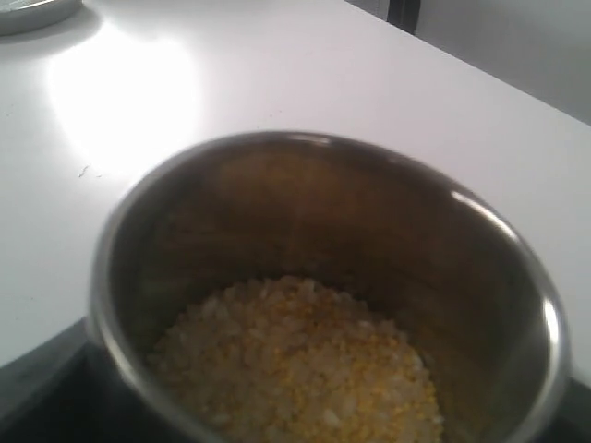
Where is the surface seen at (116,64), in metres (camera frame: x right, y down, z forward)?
(-0.218, -0.169, 0.563)

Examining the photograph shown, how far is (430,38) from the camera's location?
1157mm

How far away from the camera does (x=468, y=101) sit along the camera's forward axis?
1.631 ft

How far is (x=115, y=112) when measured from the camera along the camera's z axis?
479 millimetres

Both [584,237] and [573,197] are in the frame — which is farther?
[573,197]

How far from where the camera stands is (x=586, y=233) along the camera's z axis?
353mm

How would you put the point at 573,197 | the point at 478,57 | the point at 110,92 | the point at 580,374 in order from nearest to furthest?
1. the point at 580,374
2. the point at 573,197
3. the point at 110,92
4. the point at 478,57

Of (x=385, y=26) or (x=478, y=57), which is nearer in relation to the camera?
(x=385, y=26)

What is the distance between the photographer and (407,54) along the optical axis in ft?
1.919

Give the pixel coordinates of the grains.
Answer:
[305, 370]

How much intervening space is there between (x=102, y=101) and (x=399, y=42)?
38.3 cm

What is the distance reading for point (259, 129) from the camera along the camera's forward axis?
45.8 centimetres

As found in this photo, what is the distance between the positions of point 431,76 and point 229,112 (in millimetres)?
245

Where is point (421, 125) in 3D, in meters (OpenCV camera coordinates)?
(0.129, -0.077, 0.463)

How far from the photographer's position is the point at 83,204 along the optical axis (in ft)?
1.214

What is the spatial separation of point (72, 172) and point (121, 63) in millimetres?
220

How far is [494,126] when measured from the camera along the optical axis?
18.22 inches

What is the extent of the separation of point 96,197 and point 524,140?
395 millimetres
